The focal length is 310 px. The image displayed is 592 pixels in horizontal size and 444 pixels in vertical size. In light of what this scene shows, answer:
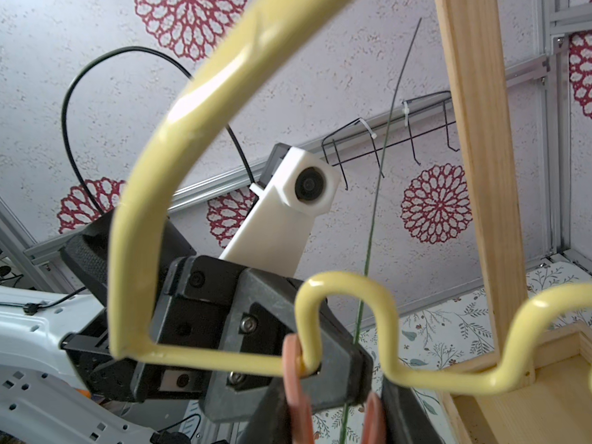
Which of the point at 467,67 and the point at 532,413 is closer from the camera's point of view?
the point at 467,67

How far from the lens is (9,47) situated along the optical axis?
53.5 centimetres

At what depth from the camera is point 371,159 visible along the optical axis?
1.906 feet

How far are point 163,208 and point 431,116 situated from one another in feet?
1.83

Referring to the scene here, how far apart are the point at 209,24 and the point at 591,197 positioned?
0.73 meters

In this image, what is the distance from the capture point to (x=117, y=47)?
52.6 cm

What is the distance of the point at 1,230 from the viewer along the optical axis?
0.64 metres

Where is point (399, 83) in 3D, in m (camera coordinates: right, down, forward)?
(0.186, -0.231, 0.524)

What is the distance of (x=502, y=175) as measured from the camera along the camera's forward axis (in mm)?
296

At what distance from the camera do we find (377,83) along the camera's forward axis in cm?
52.6

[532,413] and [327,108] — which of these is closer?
[532,413]

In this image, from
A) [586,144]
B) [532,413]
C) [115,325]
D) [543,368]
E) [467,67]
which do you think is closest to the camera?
[115,325]

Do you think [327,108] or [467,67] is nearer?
[467,67]

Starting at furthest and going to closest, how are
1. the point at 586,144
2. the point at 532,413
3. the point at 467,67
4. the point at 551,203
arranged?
the point at 551,203
the point at 586,144
the point at 532,413
the point at 467,67

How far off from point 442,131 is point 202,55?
433 mm

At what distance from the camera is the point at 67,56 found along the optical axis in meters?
0.54

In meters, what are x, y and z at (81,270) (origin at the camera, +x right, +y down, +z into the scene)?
(-0.130, 0.028, 0.211)

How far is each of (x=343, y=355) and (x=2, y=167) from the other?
737mm

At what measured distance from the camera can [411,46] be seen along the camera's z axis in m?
0.50

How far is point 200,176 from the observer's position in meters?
0.60

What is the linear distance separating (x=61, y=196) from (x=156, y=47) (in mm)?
320

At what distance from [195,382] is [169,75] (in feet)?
1.66

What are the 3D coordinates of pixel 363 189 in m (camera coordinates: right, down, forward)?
(0.141, -0.062, 0.607)
